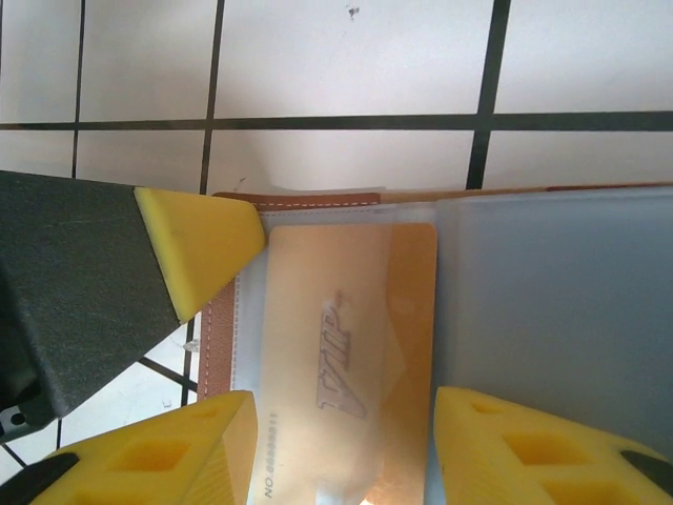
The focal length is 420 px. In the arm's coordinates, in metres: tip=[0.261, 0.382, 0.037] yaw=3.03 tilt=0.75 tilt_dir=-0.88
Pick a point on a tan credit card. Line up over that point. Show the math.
Tan credit card: pixel (347, 317)
Spot straight below the gripper: (382, 390)
Gap right in the image ≈ -0.009 m
Gap up in the image ≈ 0.018 m
Image right, in the arm's axes = (cos(yaw), sin(yaw)) = (cos(3.03), sin(3.03)) = (-0.994, 0.111)
Image up, in the arm's axes = (-sin(yaw), cos(yaw)) = (-0.111, -0.994)
Move = gap right × image right + gap up × image up = -0.009 × (-0.994, 0.111) + 0.018 × (-0.111, -0.994) = (0.007, -0.019) m
New position = tip + move = (0.261, 0.382) + (0.007, -0.019) = (0.268, 0.363) m
Distance to move = √(0.007² + (-0.019)²) = 0.02025 m
Lined up before the move (within 0.02 m)? 0.02025 ≥ 0.02, so no
